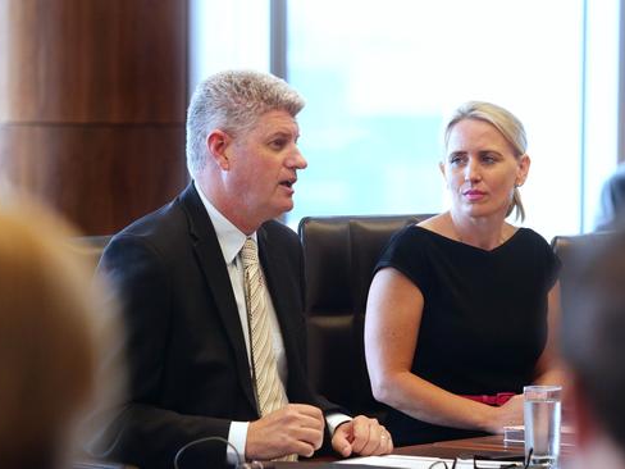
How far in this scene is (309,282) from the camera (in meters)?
6.73

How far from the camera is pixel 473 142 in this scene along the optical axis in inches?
267

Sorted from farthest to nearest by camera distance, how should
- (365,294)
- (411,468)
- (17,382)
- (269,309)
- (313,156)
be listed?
(313,156)
(365,294)
(269,309)
(411,468)
(17,382)

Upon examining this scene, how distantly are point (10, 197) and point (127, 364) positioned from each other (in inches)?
136

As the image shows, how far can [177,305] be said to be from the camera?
17.6ft

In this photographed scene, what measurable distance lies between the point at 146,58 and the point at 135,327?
20.2ft

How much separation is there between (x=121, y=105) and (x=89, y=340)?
9.72 m

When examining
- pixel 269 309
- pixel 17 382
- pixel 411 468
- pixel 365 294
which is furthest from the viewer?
pixel 365 294

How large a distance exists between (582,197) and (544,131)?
477mm

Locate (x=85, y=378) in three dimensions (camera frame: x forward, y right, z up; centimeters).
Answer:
(153, -15, -9)

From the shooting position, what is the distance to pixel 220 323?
17.8 feet

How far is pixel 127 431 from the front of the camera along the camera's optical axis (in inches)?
202

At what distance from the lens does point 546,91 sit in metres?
13.0

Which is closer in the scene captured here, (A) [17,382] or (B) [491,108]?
(A) [17,382]

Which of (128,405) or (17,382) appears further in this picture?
(128,405)

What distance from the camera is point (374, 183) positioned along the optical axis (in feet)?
41.2

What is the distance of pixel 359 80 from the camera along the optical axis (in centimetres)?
1236

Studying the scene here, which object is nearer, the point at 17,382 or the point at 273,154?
the point at 17,382

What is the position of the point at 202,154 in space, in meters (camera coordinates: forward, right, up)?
(5.92, -0.27, 0.20)

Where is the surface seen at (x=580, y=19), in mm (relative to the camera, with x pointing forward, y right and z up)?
(13075, 1467, 1173)

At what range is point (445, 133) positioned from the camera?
693 centimetres

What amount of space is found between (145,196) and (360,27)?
165 cm

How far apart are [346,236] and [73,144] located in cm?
433
